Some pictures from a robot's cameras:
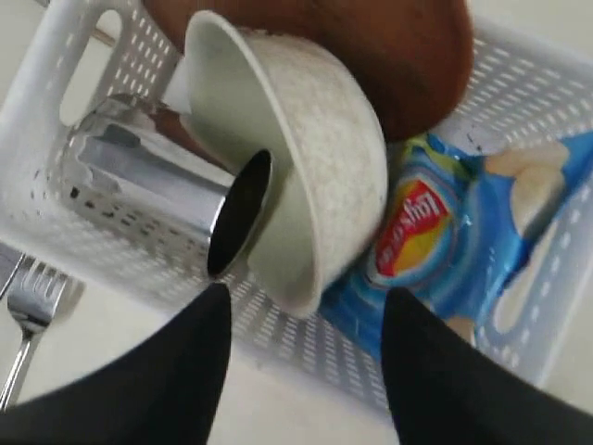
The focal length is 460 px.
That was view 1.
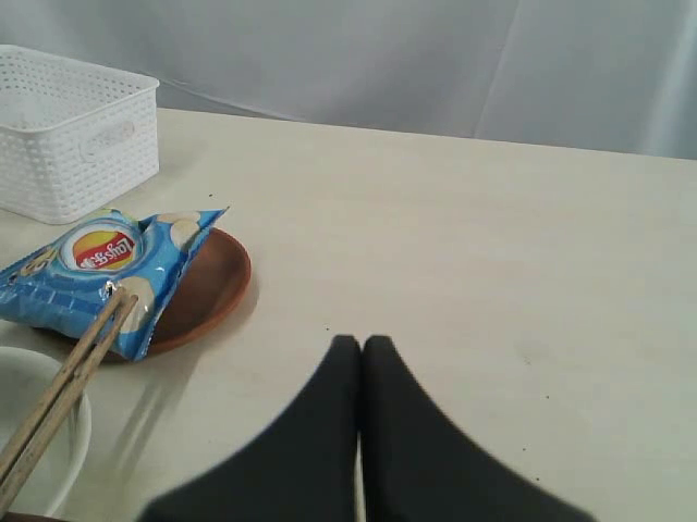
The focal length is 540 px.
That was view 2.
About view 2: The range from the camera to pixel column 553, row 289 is 432 mm.
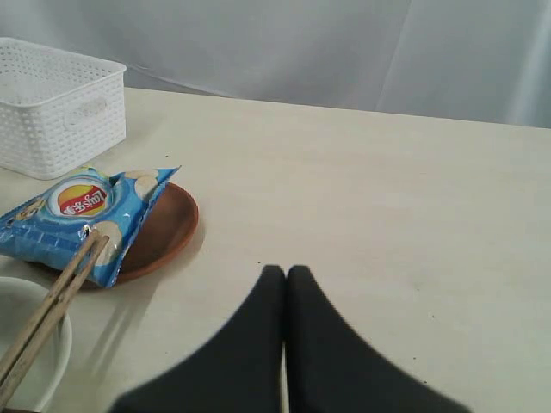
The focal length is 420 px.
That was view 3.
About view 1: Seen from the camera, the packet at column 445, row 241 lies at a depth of 164 mm.
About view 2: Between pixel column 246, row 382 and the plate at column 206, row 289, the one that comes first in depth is pixel column 246, row 382.
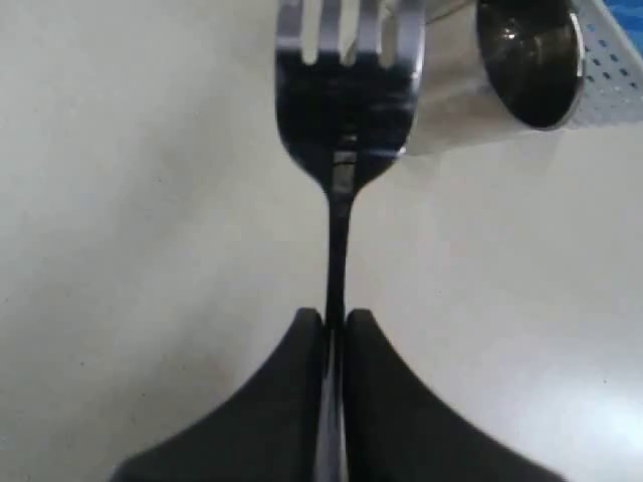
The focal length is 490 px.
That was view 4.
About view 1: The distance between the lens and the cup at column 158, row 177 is 180 mm.
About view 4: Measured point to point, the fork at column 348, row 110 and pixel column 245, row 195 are 114 mm apart.
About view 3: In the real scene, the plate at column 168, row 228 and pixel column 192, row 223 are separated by 24 mm, point to point.
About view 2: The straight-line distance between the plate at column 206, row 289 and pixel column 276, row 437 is 340 mm.
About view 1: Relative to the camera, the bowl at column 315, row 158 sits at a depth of 131 mm.
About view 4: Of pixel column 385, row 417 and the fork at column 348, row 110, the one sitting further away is the fork at column 348, row 110.
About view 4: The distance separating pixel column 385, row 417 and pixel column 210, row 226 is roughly 138 mm.
